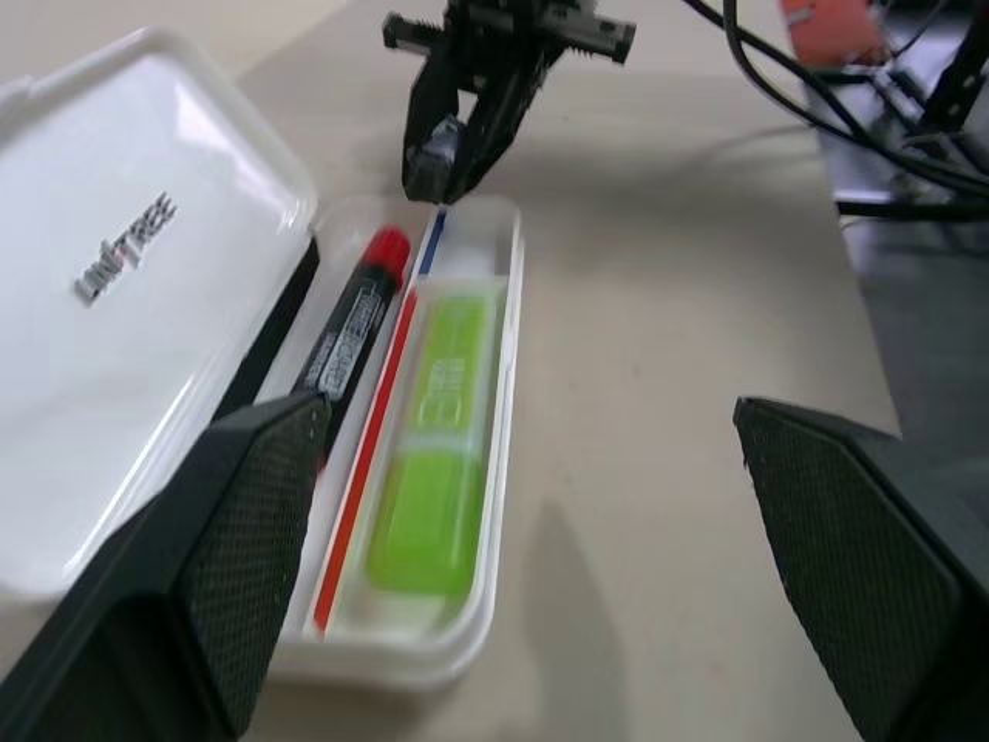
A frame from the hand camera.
| object width the green marker at (427, 524) (millimeters) | 27 |
| viewer distance to the green marker at (427, 524) (millimeters) | 167 |
